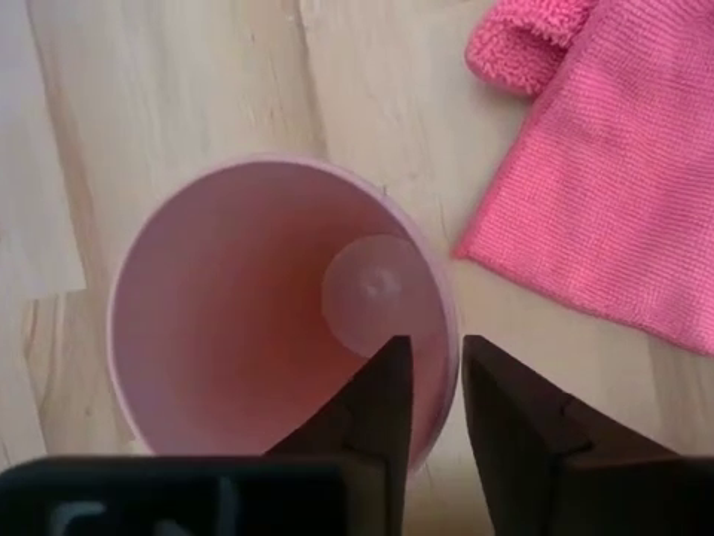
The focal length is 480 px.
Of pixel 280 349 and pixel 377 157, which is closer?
pixel 280 349

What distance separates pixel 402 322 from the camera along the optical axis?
19.6cm

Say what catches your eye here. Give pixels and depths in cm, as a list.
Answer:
- pink cloth [699, 177]: 16.3 cm

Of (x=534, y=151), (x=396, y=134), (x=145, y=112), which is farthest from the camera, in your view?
(x=145, y=112)

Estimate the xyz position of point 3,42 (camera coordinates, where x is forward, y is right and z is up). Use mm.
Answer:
(260, -179, 115)

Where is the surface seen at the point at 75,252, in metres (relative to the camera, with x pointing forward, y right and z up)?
(0.254, -0.141, 0.008)

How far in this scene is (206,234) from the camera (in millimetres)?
121

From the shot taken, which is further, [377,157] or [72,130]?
[72,130]

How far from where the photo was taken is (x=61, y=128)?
0.830 ft

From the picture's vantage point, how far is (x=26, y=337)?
265 mm

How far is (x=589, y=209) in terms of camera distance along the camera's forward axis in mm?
178

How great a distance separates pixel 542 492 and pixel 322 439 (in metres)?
0.030

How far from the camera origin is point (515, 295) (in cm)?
19.4

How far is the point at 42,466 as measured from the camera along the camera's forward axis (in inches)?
1.46

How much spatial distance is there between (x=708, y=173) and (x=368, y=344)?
0.473 ft

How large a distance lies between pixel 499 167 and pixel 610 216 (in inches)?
1.87

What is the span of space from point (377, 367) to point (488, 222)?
12.0 centimetres

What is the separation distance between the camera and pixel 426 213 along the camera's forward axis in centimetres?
20.2
